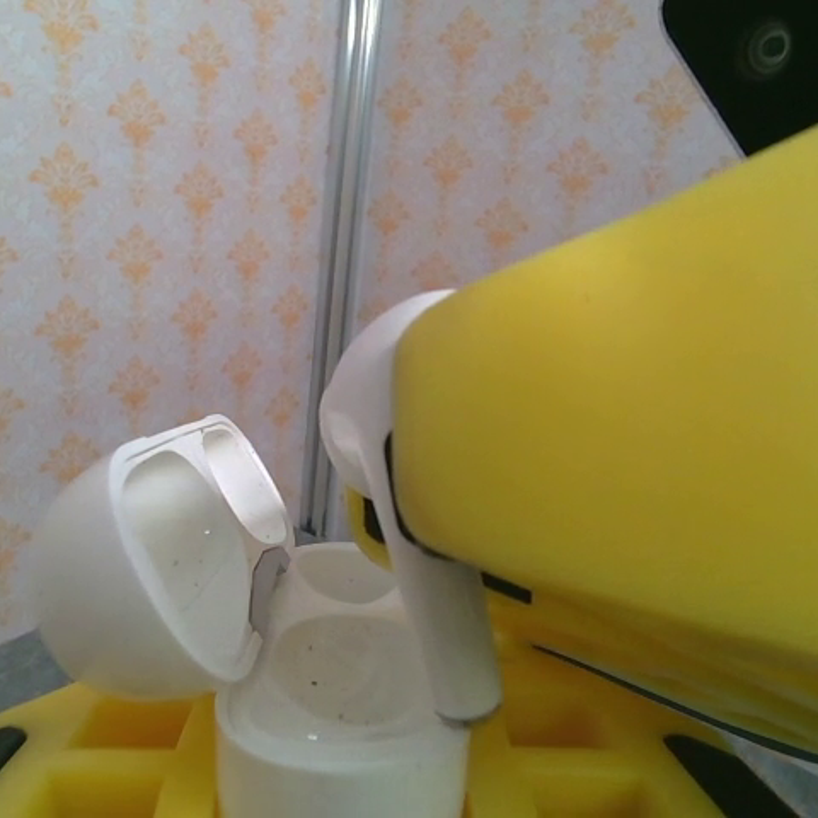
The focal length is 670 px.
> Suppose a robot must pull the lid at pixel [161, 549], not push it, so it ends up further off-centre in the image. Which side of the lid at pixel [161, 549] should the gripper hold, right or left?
left
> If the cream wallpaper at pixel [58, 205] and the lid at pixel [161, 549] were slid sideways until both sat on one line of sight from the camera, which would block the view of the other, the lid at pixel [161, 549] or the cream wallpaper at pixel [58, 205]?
the lid
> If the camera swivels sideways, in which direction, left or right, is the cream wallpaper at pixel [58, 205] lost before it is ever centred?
right
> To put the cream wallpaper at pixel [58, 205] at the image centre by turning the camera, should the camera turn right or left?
left
